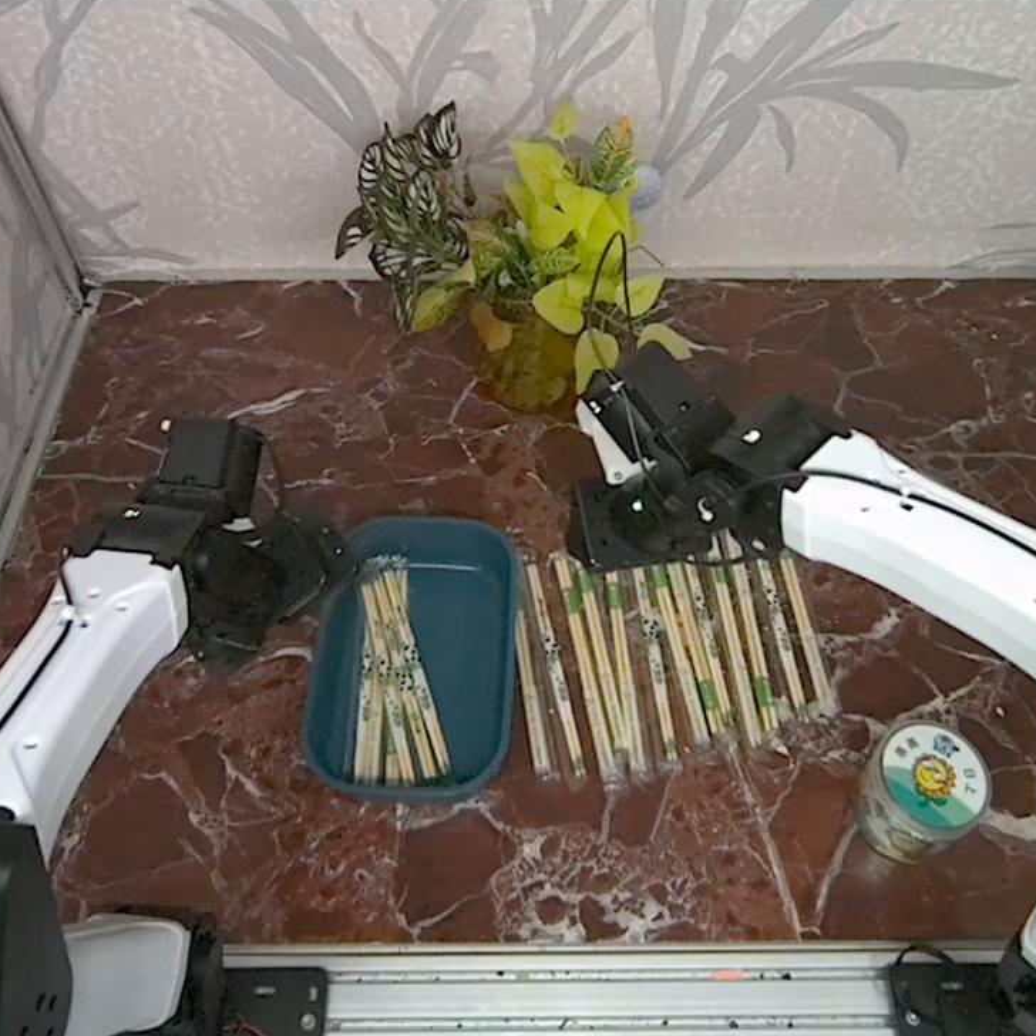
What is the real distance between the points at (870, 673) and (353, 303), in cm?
67.3
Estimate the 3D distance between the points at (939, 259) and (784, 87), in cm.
34.2
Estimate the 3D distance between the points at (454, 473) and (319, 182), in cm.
36.3
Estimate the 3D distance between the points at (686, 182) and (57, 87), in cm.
67.1
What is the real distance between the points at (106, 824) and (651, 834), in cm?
43.8
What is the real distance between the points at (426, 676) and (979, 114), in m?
0.81
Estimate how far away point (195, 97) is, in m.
1.09
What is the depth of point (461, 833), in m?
0.84
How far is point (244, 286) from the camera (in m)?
1.26
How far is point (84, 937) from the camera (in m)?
0.55
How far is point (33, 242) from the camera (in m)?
1.17
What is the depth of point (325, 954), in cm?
80.0
